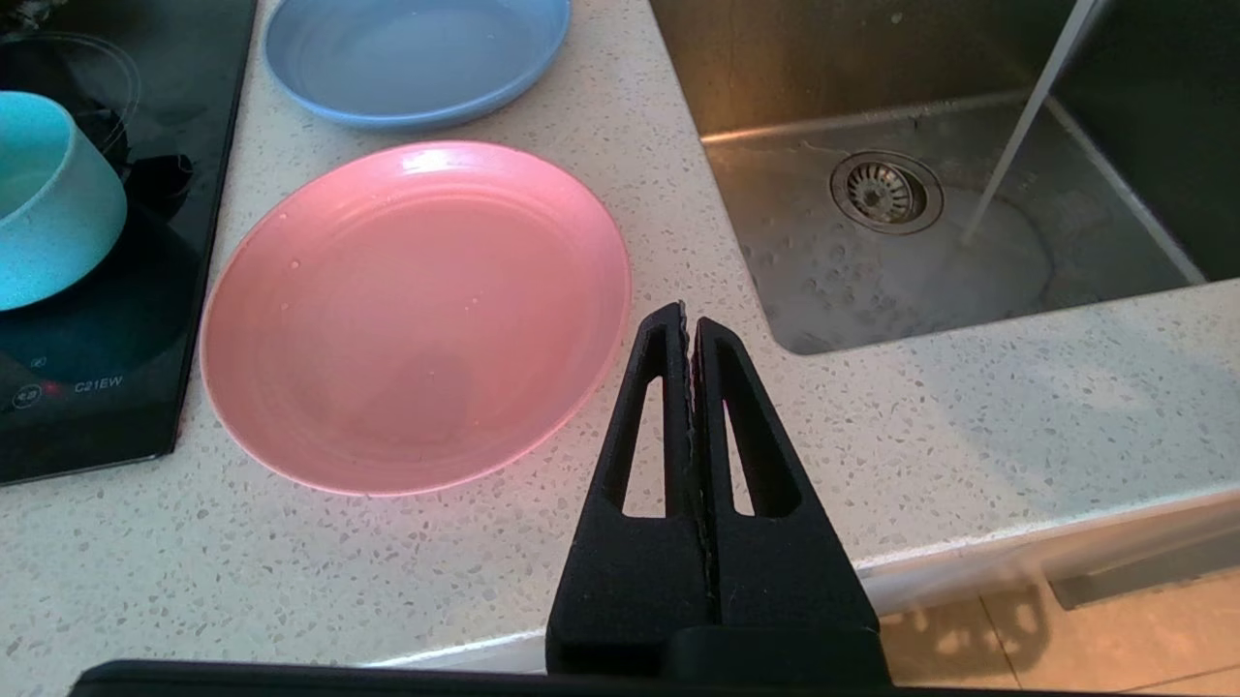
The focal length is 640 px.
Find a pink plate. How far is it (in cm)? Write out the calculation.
Position in the image: (417, 315)
Edges: (221, 421), (611, 218)
Span in the image = sqrt((611 - 221)^2 + (421 - 218)^2) = 440 px
Physical span: about 19.7 cm
Distance = focal length * physical span / span in the image = 640 * 19.7 / 440 = 28.7 cm
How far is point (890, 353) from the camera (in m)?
0.312
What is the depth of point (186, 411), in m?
0.297
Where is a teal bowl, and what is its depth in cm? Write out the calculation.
Position in the image: (53, 223)
Edges: (63, 107), (63, 289)
Span in the image = 289 - 107 = 182 px
Physical span: about 8.9 cm
Distance = focal length * physical span / span in the image = 640 * 8.9 / 182 = 31.3 cm
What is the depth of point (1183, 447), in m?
0.291
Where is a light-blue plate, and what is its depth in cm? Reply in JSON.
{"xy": [417, 58], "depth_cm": 42.8}
